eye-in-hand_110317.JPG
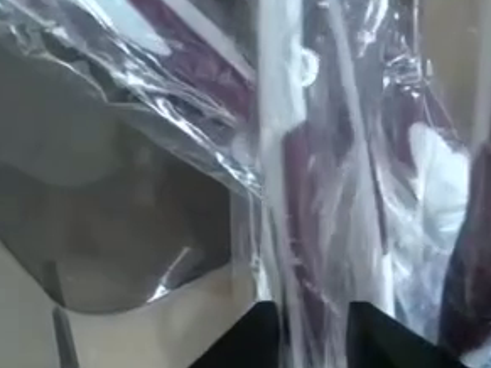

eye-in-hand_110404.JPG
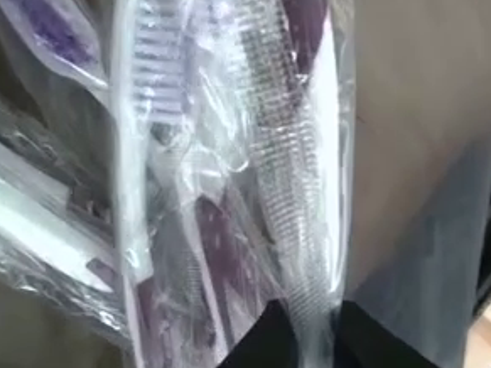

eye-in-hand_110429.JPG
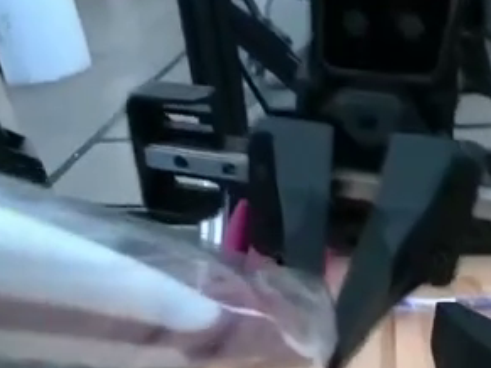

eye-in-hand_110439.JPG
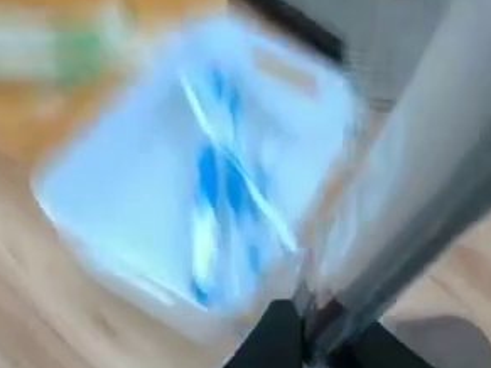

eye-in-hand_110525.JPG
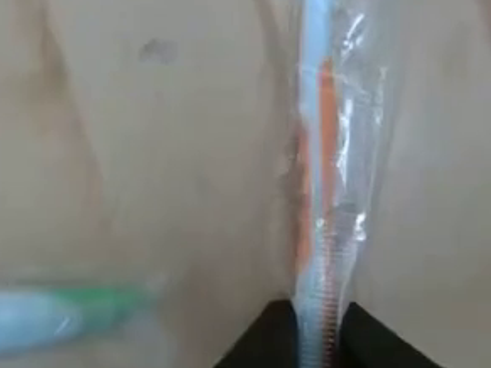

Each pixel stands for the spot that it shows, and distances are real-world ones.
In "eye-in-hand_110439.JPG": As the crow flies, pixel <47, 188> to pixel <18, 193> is 9.6cm.
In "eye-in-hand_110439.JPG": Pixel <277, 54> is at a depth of 40.1cm.
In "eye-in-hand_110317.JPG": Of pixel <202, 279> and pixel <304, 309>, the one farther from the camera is pixel <202, 279>.
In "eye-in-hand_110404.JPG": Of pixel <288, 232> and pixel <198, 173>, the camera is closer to pixel <288, 232>.
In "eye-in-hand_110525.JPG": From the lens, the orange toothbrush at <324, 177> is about 9.7cm away.
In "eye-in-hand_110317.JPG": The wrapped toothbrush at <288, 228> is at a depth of 10.8cm.
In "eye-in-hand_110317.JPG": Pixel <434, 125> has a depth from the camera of 12.8cm.
